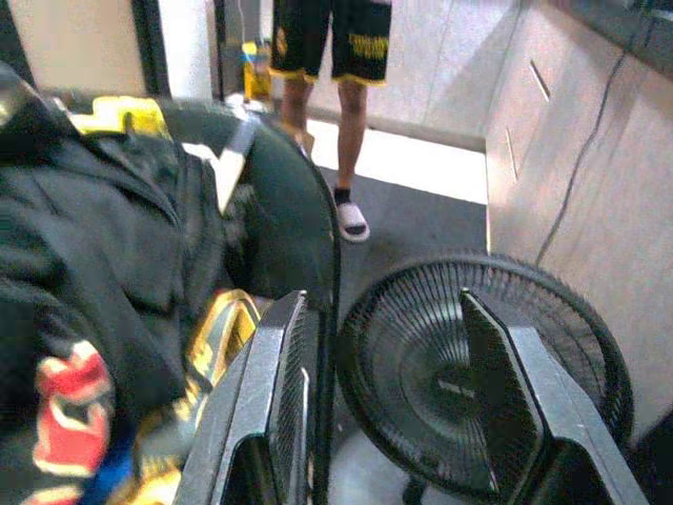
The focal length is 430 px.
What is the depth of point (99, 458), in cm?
14.8
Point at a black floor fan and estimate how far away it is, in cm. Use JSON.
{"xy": [405, 374], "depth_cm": 54.3}
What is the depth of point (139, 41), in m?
0.996
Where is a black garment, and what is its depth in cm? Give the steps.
Pixel: (361, 21)
Edges: (273, 37), (387, 42)
Apparent span = sqrt((387 - 273)**2 + (42 - 37)**2) = 114 px
True span ~ 32.1 cm
Depth = focal length * true span / apparent span = 430 * 32.1 / 114 = 121.1 cm
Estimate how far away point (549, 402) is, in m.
0.070
